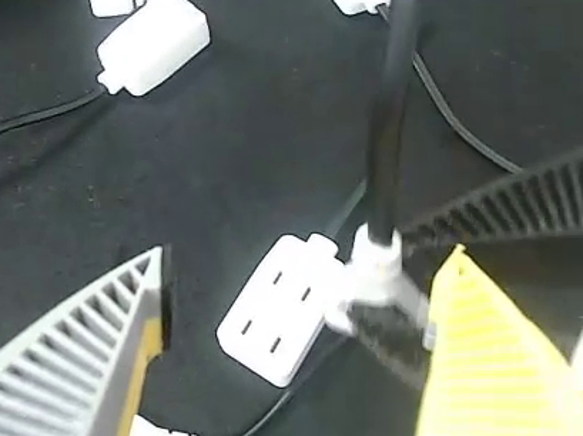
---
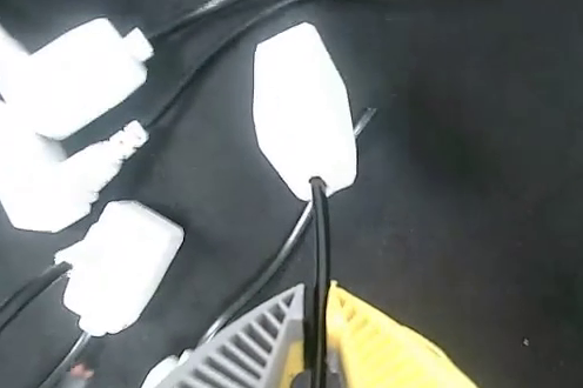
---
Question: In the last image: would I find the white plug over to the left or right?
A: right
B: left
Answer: B: left

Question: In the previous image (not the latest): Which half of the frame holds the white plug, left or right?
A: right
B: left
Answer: B: left

